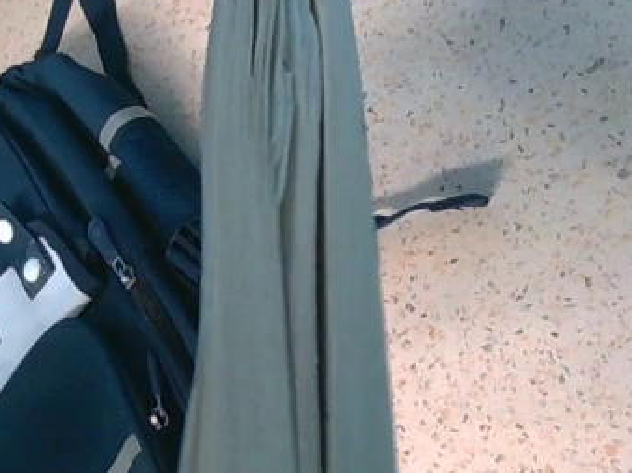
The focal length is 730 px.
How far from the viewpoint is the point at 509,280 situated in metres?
0.291

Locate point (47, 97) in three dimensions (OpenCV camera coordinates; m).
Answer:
(-0.162, -0.084, 0.437)

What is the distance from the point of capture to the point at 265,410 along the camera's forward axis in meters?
0.064

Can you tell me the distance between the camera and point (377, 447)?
65mm

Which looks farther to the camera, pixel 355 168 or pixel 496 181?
pixel 496 181

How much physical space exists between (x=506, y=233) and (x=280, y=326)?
241mm

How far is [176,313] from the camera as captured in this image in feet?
1.135

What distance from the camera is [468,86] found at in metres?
0.317

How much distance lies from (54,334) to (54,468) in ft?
0.228

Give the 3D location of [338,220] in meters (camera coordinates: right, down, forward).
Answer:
(0.002, -0.002, 0.073)

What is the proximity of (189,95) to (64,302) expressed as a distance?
145mm

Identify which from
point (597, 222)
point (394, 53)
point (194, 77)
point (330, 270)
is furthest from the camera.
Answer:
point (194, 77)

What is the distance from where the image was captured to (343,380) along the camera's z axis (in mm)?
66

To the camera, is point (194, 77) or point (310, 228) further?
point (194, 77)

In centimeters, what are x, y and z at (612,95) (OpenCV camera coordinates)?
(10.9, -5.2, 27.7)

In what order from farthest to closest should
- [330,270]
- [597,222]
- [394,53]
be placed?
[394,53] > [597,222] > [330,270]

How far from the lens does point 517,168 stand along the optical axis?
29.7cm

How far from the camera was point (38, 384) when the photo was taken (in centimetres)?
38.4

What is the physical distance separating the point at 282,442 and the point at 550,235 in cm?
23.9

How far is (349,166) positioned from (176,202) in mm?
302

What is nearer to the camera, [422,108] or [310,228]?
[310,228]

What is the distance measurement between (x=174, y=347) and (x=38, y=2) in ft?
1.256

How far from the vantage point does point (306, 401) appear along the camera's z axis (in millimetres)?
65
